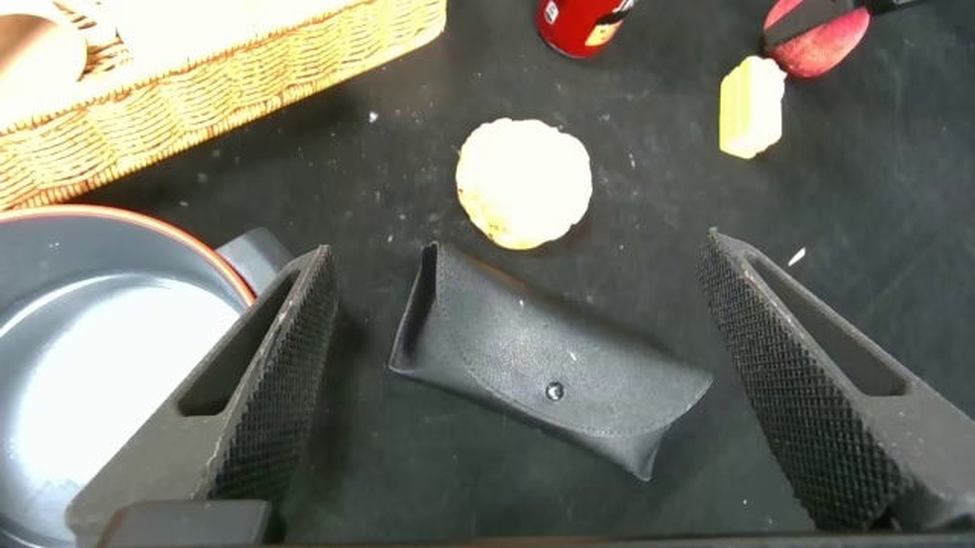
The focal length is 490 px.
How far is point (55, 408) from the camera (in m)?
0.220
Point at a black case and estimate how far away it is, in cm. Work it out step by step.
Location: (550, 373)
Edges: (407, 302), (674, 419)
Span in pixels = √((674 − 407)² + (419 − 302)²) = 292 px
Actual span ≈ 15.8 cm
Distance = focal length × actual span / span in pixels = 490 × 15.8 / 292 = 26.5 cm
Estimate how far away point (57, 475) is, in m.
0.214
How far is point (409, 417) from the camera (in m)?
0.259
